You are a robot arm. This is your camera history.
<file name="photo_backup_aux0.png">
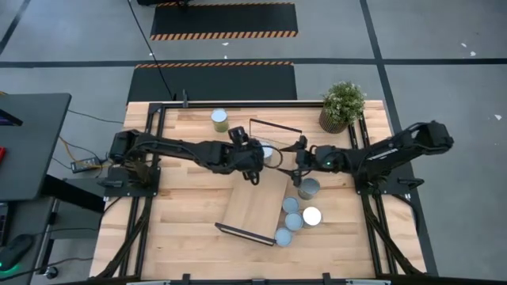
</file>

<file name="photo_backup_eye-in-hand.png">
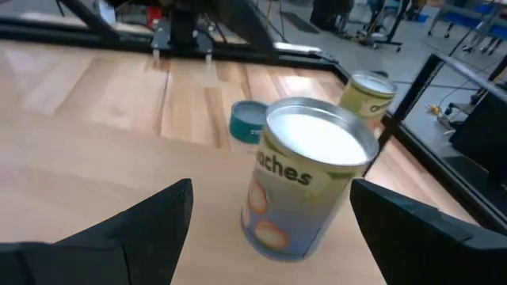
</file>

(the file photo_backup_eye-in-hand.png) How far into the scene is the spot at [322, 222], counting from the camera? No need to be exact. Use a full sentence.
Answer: The distance from the camera to the spot at [322, 222] is 6 in.
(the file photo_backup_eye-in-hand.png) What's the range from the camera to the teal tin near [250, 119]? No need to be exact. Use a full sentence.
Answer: The depth of the teal tin near [250, 119] is 14 in.
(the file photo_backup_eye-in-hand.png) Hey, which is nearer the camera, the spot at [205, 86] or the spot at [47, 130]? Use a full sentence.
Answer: Between the spot at [205, 86] and the spot at [47, 130], the one closer to the camera is the spot at [47, 130].
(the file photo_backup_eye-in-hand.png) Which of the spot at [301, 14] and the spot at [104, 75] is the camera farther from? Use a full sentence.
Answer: For the spot at [301, 14] versus the spot at [104, 75], the deeper object is the spot at [301, 14].
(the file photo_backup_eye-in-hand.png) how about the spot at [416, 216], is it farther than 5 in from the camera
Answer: nope
